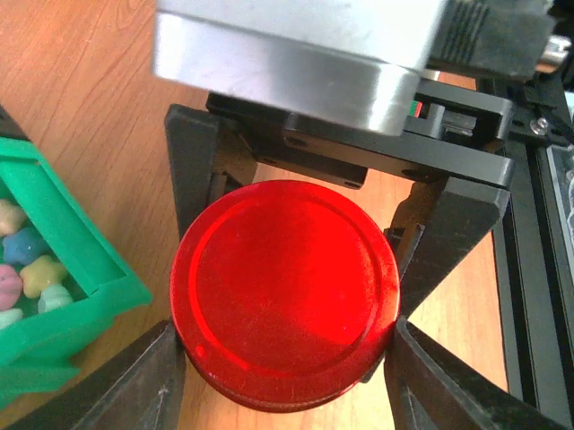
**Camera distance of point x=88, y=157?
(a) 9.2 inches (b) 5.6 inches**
(a) 9.2 inches

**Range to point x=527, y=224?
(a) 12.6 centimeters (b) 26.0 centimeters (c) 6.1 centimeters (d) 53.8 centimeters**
(b) 26.0 centimeters

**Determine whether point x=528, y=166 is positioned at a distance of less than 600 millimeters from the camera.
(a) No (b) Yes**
(b) Yes

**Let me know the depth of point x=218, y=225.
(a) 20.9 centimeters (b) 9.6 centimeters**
(b) 9.6 centimeters

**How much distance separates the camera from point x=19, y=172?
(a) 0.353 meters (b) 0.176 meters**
(b) 0.176 meters

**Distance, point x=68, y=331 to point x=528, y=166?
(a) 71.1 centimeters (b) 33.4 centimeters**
(b) 33.4 centimeters

